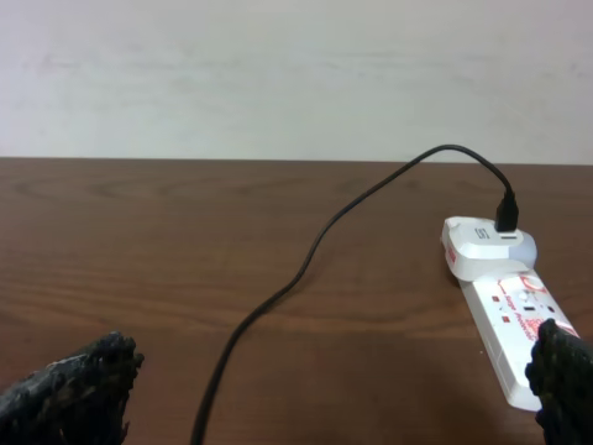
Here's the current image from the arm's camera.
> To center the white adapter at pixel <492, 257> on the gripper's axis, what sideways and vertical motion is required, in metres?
Right: 0.138 m, down: 0.093 m.
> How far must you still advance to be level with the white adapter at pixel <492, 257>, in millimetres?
Roughly 215 mm.
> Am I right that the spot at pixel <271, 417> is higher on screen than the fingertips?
No.
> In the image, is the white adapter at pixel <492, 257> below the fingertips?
No.
